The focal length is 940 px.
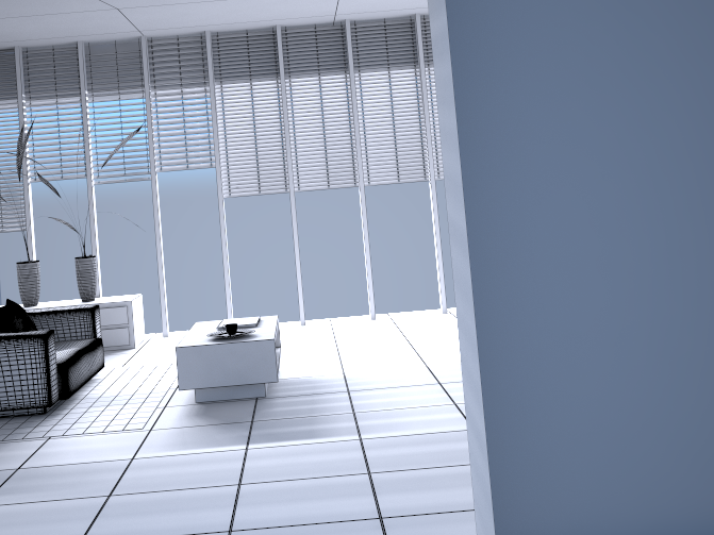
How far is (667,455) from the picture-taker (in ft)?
11.3

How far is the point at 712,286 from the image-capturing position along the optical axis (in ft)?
11.2

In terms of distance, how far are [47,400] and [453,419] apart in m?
2.65

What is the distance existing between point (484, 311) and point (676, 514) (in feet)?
3.13

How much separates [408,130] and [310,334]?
2335 mm

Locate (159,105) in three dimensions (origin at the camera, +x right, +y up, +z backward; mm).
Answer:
(-2029, 1647, -9410)

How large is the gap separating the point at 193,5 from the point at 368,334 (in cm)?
334

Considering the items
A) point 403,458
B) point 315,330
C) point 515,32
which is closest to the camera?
point 515,32

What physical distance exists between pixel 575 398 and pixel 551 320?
28 centimetres

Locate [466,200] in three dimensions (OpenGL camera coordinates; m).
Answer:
(0.38, 0.24, -3.32)

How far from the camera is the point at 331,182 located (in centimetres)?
959

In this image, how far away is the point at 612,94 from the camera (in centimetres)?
333

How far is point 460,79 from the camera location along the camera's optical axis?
3.29 m

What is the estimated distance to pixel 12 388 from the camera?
20.1ft

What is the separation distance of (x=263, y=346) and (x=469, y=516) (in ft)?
8.54

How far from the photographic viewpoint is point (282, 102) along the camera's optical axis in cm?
936

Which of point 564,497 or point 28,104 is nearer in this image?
point 564,497

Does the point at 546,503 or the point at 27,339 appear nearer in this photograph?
the point at 546,503

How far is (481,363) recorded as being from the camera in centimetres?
337

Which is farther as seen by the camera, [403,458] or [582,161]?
[403,458]

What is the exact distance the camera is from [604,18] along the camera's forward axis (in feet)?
10.8

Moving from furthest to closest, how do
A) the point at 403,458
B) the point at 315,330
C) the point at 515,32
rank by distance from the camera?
the point at 315,330
the point at 403,458
the point at 515,32

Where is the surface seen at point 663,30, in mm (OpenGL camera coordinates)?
(1090, 843, -3321)
